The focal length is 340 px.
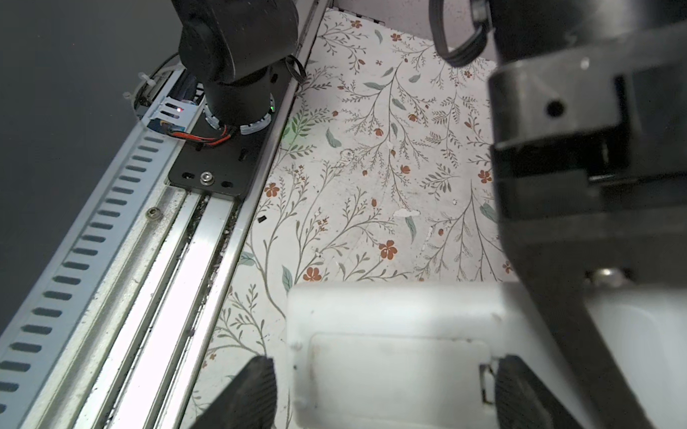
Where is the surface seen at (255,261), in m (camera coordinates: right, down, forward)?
(-0.074, 0.037, 0.315)

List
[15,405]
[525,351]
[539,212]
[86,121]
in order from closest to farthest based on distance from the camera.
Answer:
[539,212] → [525,351] → [15,405] → [86,121]

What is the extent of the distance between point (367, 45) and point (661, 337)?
0.476m

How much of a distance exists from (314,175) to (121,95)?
210 millimetres

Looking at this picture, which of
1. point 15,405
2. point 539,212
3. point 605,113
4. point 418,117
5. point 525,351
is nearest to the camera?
point 605,113

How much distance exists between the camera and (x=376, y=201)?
35.9 cm

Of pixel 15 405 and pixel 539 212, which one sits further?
pixel 15 405

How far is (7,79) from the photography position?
0.359 metres

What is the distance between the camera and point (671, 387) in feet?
0.254

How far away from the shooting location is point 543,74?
50mm

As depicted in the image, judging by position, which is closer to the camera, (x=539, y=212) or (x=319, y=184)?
(x=539, y=212)

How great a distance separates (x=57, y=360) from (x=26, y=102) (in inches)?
9.19

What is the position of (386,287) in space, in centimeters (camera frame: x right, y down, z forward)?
(1.5, 2.3, 11.5)

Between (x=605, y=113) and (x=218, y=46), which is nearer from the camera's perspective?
(x=605, y=113)

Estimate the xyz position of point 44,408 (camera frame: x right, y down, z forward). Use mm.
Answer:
(-189, 114, 255)

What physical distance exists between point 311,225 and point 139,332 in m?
0.151

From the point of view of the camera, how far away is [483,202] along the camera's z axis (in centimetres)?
38.1

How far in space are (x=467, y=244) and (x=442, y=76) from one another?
0.251 m

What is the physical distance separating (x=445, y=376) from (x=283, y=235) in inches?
9.62

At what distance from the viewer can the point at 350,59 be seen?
0.455 meters

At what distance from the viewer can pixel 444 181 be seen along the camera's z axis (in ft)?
1.263

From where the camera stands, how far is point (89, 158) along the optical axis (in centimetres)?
33.5

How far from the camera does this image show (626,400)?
0.076 m
